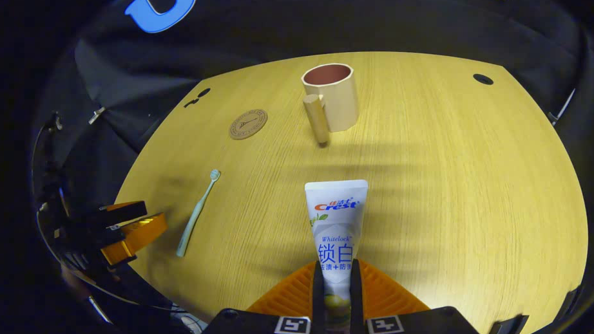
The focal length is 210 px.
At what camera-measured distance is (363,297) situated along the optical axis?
80mm

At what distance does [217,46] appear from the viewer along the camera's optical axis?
0.548 metres

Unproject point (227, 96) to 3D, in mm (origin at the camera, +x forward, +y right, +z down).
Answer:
(567, -218, -238)

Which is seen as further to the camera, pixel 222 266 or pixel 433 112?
pixel 433 112

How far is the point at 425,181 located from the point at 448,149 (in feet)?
0.251

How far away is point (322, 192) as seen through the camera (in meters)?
0.151

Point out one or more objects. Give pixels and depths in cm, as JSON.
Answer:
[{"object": "toothbrush", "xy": [197, 212], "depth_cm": 32.9}, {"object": "beige cup", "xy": [330, 98], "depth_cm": 28.0}, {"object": "desktop", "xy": [469, 192], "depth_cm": 19.9}, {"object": "white toothpaste tube", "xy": [337, 218], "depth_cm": 13.6}]

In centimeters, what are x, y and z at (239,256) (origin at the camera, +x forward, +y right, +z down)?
(26.2, -8.7, 14.1)

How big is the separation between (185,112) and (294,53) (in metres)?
0.419

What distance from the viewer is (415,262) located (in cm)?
18.2

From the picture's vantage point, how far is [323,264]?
121 millimetres

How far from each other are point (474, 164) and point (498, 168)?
0.046m

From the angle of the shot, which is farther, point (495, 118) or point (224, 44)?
point (224, 44)

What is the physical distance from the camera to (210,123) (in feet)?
1.641

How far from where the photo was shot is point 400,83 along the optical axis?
14.53 inches

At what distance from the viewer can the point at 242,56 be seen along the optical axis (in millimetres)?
606

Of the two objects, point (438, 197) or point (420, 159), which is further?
point (420, 159)

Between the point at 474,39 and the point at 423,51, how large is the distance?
16.7 cm
